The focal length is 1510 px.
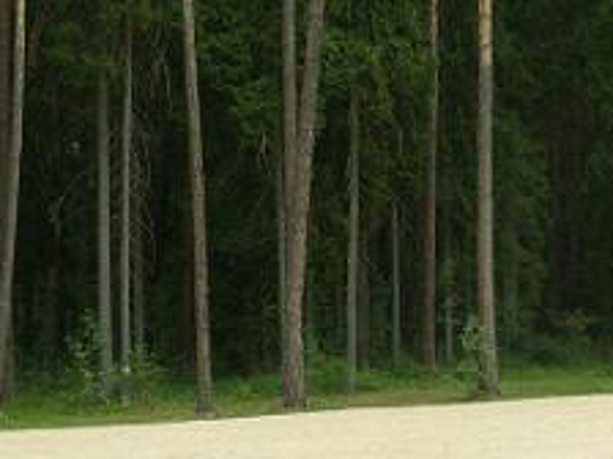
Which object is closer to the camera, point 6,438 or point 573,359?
point 6,438

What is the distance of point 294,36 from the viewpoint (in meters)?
26.0

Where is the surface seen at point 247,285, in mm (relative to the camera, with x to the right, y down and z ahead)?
(-1346, 1292, 34609)

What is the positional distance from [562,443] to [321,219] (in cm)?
1531

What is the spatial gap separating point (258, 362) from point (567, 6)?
11.7 metres

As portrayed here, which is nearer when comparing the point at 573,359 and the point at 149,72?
the point at 149,72

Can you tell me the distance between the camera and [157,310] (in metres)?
34.6

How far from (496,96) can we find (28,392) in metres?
14.0

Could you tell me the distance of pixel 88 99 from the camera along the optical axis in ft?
98.7

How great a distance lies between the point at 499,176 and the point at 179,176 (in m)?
7.36

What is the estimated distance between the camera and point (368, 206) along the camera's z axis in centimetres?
3099

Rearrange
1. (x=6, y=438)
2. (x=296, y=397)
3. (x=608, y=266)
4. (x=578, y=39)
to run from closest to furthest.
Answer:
(x=6, y=438)
(x=296, y=397)
(x=578, y=39)
(x=608, y=266)

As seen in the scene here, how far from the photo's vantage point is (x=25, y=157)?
33.3 meters

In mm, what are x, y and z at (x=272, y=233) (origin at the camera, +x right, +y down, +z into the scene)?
(-712, 91, 31627)

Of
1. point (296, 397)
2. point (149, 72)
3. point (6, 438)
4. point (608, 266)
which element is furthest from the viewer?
point (608, 266)

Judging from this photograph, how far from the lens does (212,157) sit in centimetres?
3205

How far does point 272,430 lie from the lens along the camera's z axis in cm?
1944

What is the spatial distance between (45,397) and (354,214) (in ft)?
22.7

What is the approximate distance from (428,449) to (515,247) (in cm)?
1997

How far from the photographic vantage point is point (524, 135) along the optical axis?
35.9 metres

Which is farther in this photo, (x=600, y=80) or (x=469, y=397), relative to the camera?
(x=600, y=80)

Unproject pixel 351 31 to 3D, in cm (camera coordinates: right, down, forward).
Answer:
(87, -380, 2912)

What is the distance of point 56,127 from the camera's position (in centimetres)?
3226
